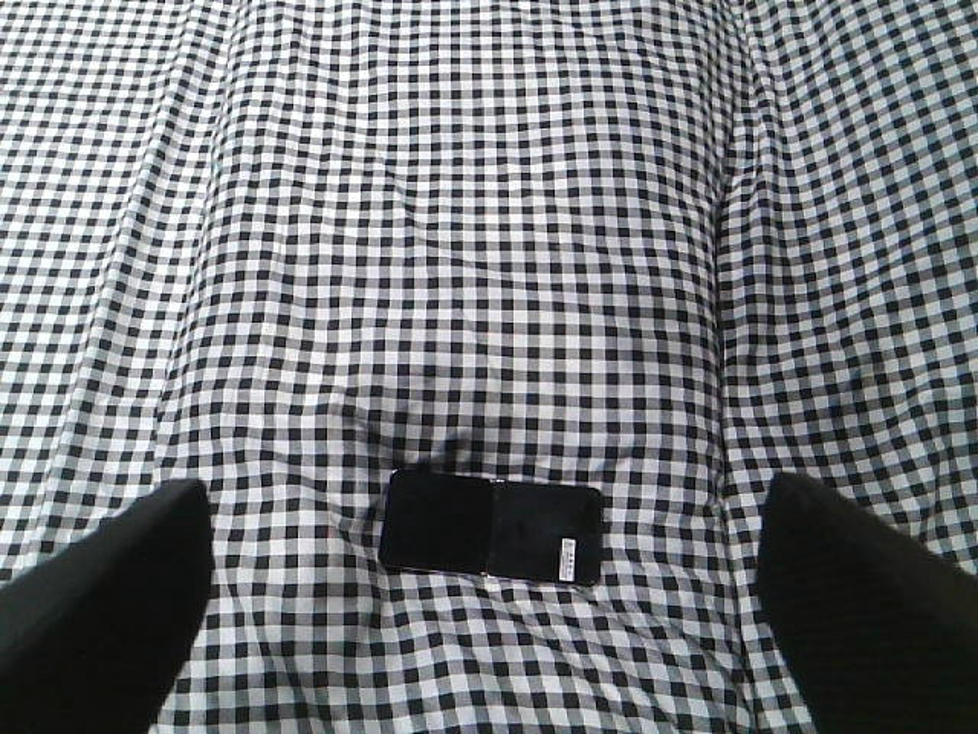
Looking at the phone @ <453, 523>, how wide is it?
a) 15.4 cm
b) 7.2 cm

b

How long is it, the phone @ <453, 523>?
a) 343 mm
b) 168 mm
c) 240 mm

b

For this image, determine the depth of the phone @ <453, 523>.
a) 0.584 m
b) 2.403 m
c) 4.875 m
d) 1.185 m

a

